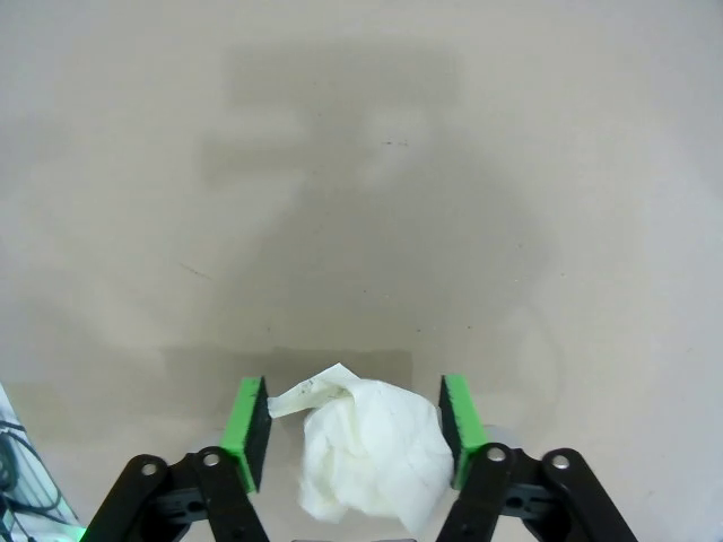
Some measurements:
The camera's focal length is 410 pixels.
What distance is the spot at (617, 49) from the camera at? 12.4 centimetres
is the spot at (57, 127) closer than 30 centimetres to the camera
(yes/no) yes
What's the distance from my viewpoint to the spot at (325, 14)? 11.7 centimetres
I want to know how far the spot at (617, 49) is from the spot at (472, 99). 7.2 centimetres
